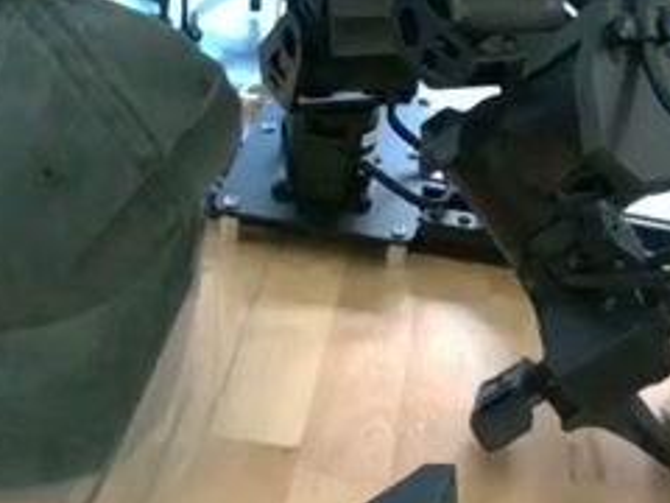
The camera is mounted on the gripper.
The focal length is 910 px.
The point at (235, 501) lies at roughly 43 cm from the camera.
The point at (18, 437) lies at roughly 42 cm from the camera.
The point at (512, 104) lies at roughly 40 cm from the camera.
The point at (191, 336) lies at roughly 53 cm from the camera.
The point at (26, 258) lies at roughly 38 cm from the camera.
The point at (621, 375) lies at roughly 38 cm from the camera.
The estimated depth of the point at (188, 451) from the camera is 46 cm.
Straight-line distance, the point at (621, 375) to the point at (191, 336): 25 cm.
